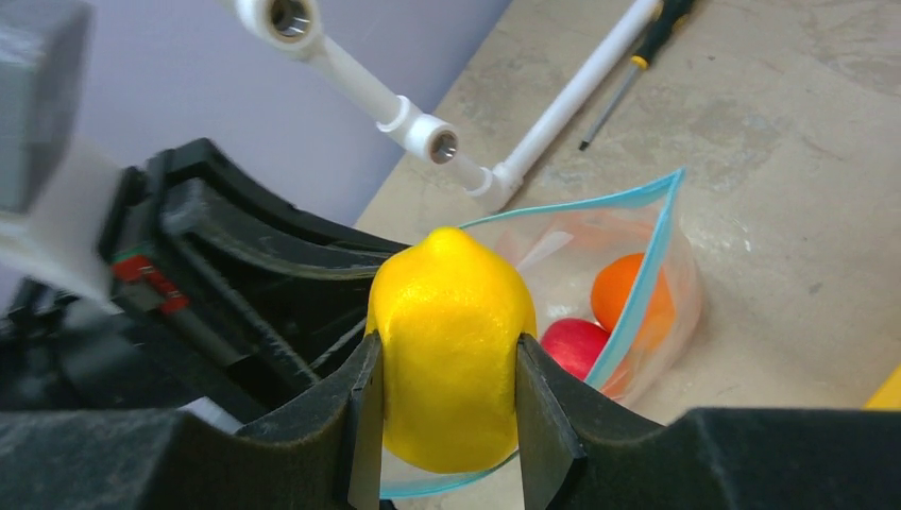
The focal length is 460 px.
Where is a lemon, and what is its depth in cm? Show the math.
Pixel: (452, 308)
Endpoints: (443, 227), (463, 471)
Apparent size = √((463 − 443)² + (471 − 227)²) = 245 px
True size ≈ 7.3 cm
Depth = focal length × true size / apparent size = 460 × 7.3 / 245 = 13.7 cm
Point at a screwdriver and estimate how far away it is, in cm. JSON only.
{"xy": [664, 26], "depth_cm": 43.9}
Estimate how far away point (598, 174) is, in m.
0.447
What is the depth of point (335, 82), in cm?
32.5
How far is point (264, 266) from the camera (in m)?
0.141
